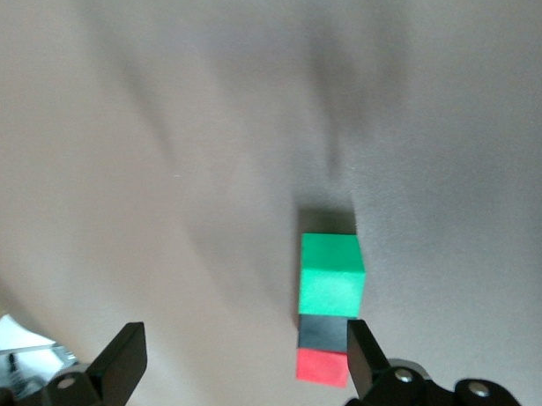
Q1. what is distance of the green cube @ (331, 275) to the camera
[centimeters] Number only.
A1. 18.3

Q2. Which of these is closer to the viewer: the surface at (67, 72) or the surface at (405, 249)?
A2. surface at (67, 72)

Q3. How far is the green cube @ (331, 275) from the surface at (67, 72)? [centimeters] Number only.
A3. 18.1

